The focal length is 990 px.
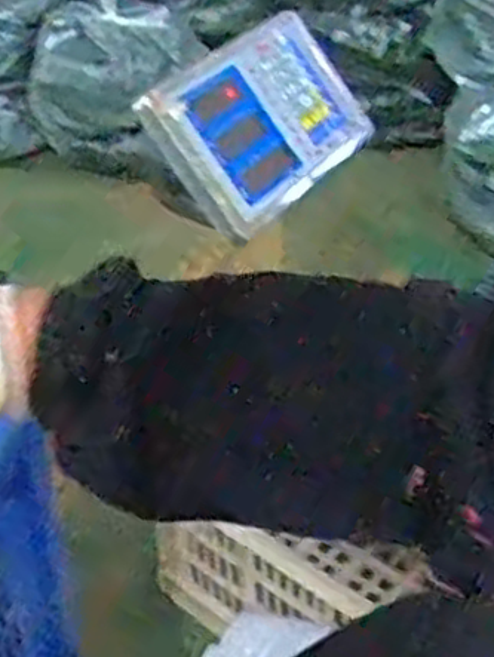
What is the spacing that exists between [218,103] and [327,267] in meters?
0.88

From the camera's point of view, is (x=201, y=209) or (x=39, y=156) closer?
(x=201, y=209)

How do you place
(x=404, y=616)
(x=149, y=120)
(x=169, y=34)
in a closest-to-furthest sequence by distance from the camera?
(x=404, y=616), (x=149, y=120), (x=169, y=34)

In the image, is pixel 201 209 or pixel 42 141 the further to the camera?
pixel 42 141

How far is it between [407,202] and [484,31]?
1.026ft

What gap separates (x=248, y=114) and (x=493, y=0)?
31.29 inches

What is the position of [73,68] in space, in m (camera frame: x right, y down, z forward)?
(-0.326, -0.486, 1.799)

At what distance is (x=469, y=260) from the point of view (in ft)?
5.48

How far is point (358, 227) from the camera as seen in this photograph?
5.521 feet

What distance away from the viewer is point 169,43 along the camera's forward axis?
182.9cm

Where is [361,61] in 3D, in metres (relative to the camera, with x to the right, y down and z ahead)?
(0.228, -0.529, 1.927)

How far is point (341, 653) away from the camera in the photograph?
68.9 centimetres

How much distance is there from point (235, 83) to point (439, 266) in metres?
0.90

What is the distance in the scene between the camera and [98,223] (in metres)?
2.02

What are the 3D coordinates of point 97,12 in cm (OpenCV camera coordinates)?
(-29.6, -62.6, 189.1)

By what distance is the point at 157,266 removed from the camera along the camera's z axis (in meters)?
2.08

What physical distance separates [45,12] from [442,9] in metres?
0.74

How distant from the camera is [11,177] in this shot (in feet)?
6.56

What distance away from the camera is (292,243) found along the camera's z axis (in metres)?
1.70

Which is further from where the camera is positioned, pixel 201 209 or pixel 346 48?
pixel 346 48

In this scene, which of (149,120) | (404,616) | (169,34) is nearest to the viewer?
(404,616)

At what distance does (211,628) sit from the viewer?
1.08m

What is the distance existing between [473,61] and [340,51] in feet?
1.55
